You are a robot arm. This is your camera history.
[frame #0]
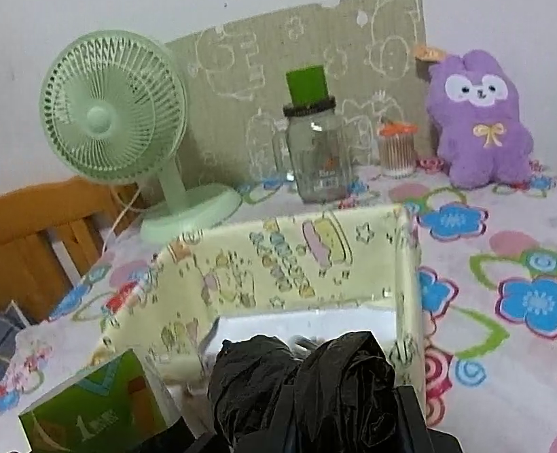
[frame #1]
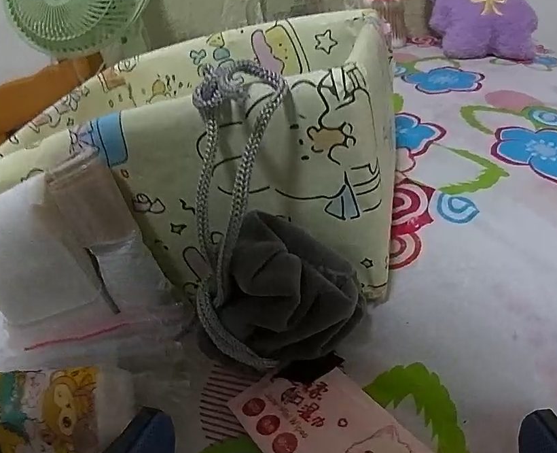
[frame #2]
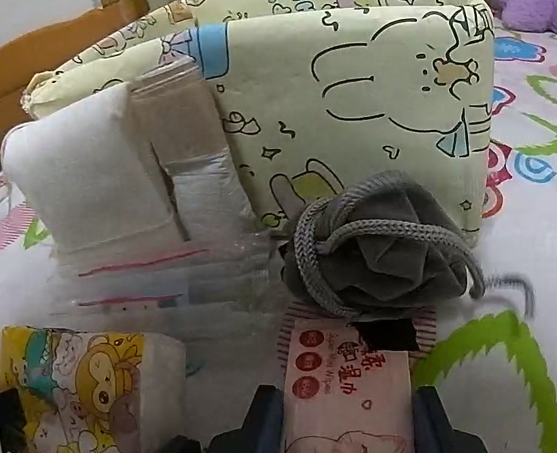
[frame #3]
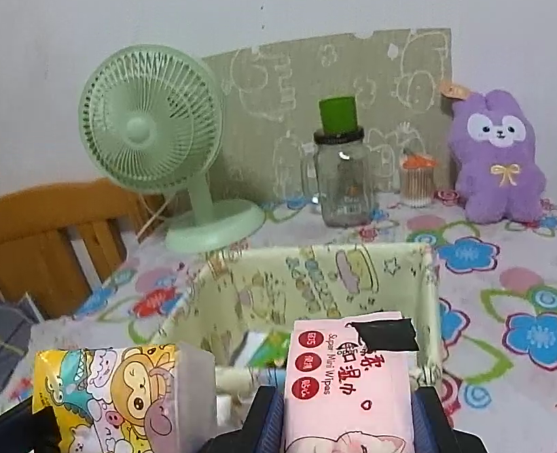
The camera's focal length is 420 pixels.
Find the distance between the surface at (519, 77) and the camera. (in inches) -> 22.8 inches
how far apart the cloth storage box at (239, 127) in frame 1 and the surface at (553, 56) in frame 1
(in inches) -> 20.1 inches
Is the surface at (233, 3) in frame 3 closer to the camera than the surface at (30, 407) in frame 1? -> No
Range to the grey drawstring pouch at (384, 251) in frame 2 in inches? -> 4.6 inches
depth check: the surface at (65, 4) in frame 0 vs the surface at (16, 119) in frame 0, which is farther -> The surface at (16, 119) in frame 0
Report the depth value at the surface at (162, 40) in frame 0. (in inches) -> 26.0 inches
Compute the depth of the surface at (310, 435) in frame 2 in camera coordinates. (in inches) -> 4.2 inches
